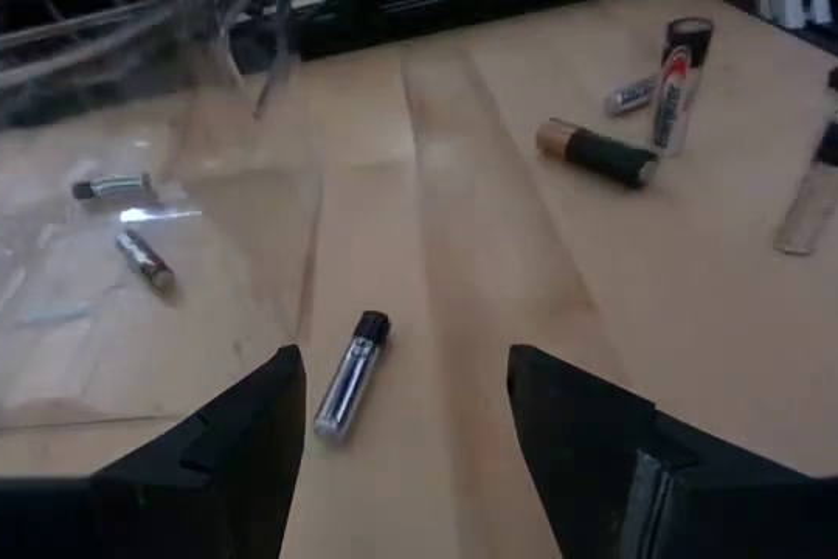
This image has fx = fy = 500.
Prompt: how much do i slide the jaws over and up or down so they're lined up on the small silver battery located at (339, 406)
[inches]
Response: 0.6 inches left, 1.0 inches down

Prompt: What up/down adjustment of the end effector, in its own frame, centers it on the dark Duracell battery located at (601, 154) in inches?
Response: 1.4 inches up

Prompt: Operator question: is the dark Duracell battery located at (601, 154) on the right of the gripper? Write 1 for yes and 0 for no.
Response: 1

Prompt: i need the depth for the dark Duracell battery located at (601, 154)
[inches]
Response: 7.8 inches

Prompt: tcp to the small silver battery located at (339, 406) along the approach axis, how far
[inches]
Response: 1.0 inches

